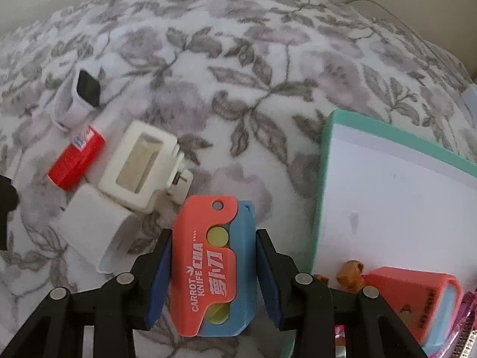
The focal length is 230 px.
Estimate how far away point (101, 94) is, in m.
0.196
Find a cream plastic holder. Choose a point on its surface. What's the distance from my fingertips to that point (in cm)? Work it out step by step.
Where the fingertips would meet: pixel (213, 237), depth ≈ 12.9 cm
Cream plastic holder: pixel (145, 166), depth ≈ 13.7 cm
Forward = object depth − fingertip depth = 13.7 − 12.9 = 0.8 cm
Right of the fingertips ≈ -4.1 cm
Down from the fingertips ≈ -4.1 cm
Straight-line distance = √(forward² + right² + down²) = √(0.8² + (-4.1)² + (-4.1)²) = 5.9 cm
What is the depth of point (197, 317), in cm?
8.6
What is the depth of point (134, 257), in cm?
13.8
